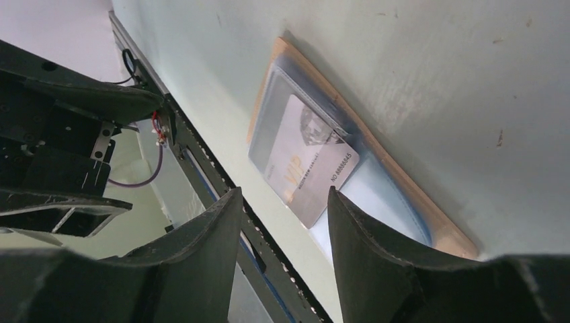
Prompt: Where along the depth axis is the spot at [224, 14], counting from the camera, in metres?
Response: 0.236 metres

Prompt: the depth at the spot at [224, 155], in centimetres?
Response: 33.8 centimetres

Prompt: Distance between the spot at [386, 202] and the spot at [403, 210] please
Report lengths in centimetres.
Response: 0.9 centimetres

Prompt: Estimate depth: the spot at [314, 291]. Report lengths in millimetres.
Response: 260 millimetres

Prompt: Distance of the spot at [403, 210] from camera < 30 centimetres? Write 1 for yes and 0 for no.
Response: 1

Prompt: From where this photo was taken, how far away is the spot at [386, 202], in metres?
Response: 0.144 metres

